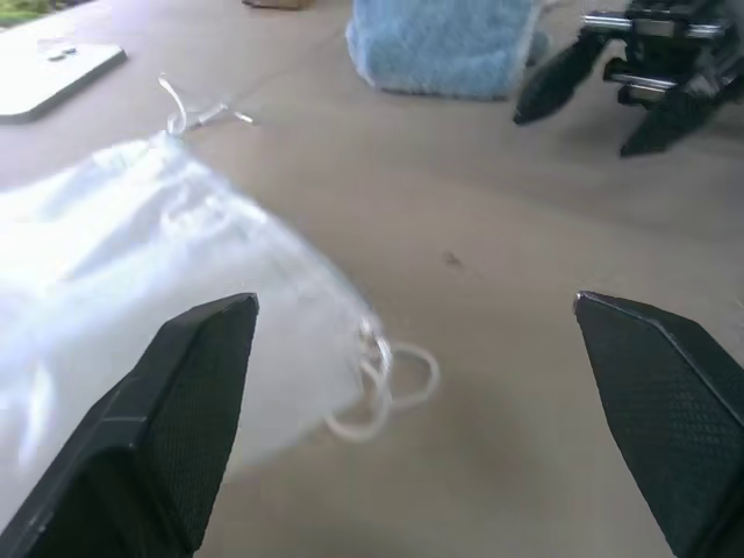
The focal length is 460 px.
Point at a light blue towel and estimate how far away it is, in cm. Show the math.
Pixel: (430, 47)
Opposite edges: (349, 49), (546, 49)
Size in the image = 546 − 349 = 197 px
Real size ≈ 14.2 cm
Depth = focal length × real size / size in the image = 460 × 14.2 / 197 = 33.2 cm
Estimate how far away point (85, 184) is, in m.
0.221
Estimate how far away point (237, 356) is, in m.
0.089
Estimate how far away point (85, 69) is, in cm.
39.7
